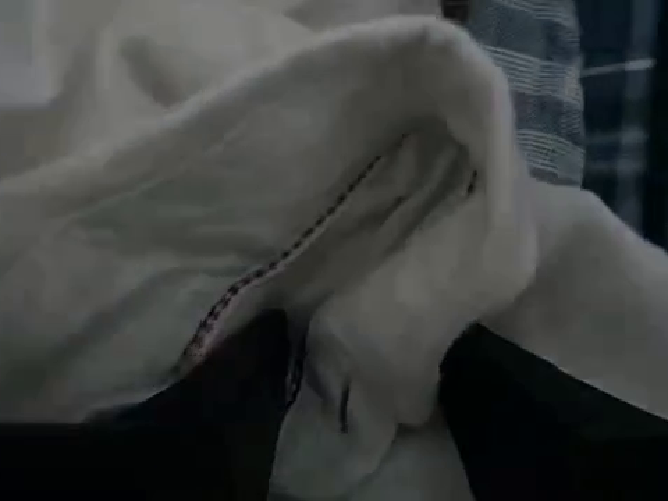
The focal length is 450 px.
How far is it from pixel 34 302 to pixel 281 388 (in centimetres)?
5.4

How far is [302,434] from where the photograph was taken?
0.09m

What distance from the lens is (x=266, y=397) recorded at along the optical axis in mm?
76

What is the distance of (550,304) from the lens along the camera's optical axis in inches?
3.72

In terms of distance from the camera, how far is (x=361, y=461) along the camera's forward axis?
0.09 m

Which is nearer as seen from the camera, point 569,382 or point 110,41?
point 569,382

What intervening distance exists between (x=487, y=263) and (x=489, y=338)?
0.050ft

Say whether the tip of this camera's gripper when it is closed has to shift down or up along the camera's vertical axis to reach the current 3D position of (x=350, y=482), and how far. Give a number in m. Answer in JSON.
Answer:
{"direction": "down", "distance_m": 0.030}

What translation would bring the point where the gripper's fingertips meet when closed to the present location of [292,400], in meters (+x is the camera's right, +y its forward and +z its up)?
(-0.016, -0.013, -0.014)

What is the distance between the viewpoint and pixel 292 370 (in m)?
0.10

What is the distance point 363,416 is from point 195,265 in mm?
48

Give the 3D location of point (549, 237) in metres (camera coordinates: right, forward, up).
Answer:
(0.044, 0.094, 0.003)

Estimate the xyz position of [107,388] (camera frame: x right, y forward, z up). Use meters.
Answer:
(-0.047, 0.091, -0.029)

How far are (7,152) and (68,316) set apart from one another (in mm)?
43

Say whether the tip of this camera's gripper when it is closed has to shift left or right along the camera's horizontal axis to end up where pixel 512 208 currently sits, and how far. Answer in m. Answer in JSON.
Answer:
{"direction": "right", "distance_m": 0.027}

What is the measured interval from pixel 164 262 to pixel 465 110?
0.07 m

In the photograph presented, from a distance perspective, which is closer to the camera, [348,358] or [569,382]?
[569,382]

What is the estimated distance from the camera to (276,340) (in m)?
0.09

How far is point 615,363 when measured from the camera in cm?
9.2

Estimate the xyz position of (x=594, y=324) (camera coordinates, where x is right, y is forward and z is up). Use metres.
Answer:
(0.053, 0.093, -0.015)

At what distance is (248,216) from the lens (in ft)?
0.31

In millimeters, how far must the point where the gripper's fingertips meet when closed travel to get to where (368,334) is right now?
19

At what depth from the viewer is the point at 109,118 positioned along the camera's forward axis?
0.330 ft

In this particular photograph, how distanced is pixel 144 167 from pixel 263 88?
0.03 m
